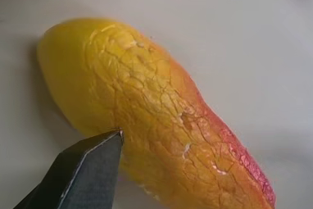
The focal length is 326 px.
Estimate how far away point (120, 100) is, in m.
0.105
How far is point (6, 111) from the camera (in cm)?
11.2
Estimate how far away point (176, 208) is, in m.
0.122
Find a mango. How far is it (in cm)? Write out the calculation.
Pixel: (160, 125)
Edges: (121, 167), (196, 86)
Size in the image = sqrt((196 - 121)**2 + (167 - 86)**2) = 110 px
Actual size ~ 4.0 cm
Depth = focal length * actual size / size in the image = 326 * 4.0 / 110 = 11.9 cm
